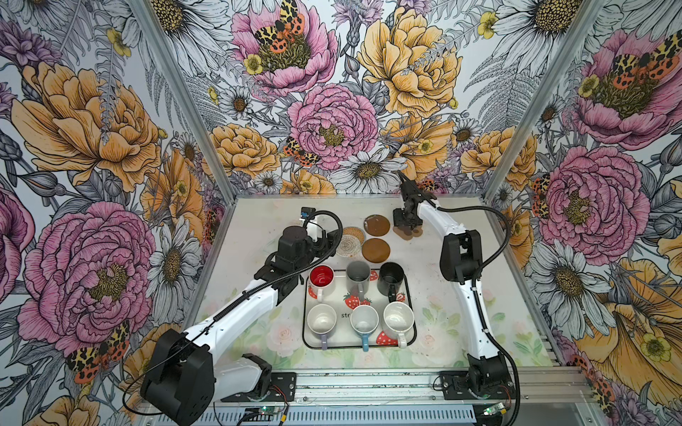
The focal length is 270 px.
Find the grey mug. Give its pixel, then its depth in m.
(357, 273), 0.862 m
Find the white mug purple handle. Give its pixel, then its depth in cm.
(321, 318), 86.6 cm
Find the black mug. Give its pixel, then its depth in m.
(390, 277), 0.948 m
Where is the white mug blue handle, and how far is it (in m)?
(364, 320), 0.861 m
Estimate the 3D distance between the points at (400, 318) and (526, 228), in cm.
60.3
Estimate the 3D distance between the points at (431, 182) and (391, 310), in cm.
66.3
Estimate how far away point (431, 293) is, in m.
0.94
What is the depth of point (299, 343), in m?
0.83
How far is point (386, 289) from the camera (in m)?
0.91
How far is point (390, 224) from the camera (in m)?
1.14
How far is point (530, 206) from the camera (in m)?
1.00
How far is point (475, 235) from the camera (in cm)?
69.2
